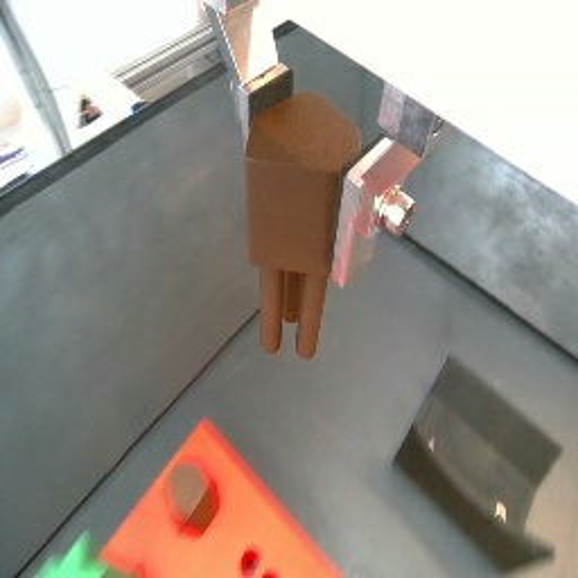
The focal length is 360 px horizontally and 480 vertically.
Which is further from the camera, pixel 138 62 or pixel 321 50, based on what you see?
pixel 138 62

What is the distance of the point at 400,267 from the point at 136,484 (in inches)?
15.27

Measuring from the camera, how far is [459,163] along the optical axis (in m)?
0.48

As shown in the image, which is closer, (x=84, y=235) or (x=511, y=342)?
(x=84, y=235)

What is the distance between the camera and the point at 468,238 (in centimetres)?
47.6

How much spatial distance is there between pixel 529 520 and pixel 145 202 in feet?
1.51

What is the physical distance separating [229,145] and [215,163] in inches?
1.02

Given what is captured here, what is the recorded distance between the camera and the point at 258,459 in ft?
1.23

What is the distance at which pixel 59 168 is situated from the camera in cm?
35.9

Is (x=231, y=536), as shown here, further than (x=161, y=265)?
No

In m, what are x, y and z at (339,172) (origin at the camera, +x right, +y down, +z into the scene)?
(0.020, -0.031, 0.124)

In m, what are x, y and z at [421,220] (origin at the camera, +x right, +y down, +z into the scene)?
(0.199, -0.077, 0.506)

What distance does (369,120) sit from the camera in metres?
0.55

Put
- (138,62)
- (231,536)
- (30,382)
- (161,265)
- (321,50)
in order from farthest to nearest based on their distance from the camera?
1. (138,62)
2. (321,50)
3. (161,265)
4. (30,382)
5. (231,536)

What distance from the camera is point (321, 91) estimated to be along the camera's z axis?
51.1cm

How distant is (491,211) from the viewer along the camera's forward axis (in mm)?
464

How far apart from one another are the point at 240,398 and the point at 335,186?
12.40 inches

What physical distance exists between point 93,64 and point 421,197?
1.542ft

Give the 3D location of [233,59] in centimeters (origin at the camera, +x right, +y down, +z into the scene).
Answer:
(-1.8, -6.4, 12.9)

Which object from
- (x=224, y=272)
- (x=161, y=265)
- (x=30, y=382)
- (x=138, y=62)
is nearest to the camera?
(x=30, y=382)

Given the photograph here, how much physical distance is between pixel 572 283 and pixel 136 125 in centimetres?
52.7

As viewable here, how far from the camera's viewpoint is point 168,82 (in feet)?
2.79

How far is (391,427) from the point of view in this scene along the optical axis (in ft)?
1.28
